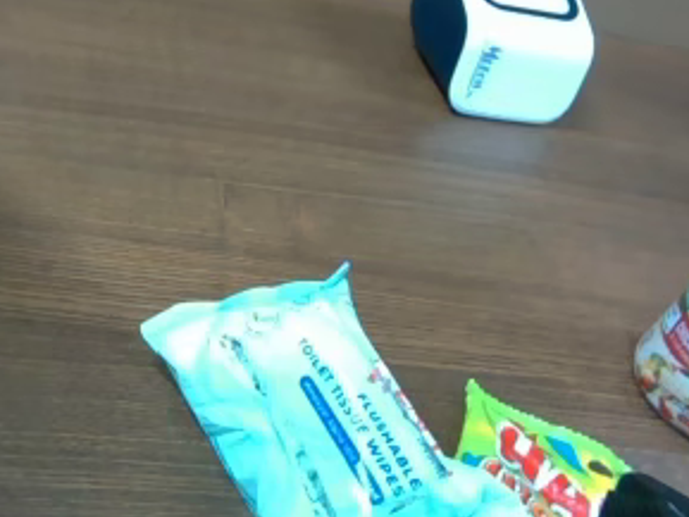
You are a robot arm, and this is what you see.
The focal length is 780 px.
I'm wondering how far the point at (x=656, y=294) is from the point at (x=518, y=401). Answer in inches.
5.2
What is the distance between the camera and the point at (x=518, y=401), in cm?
33.8
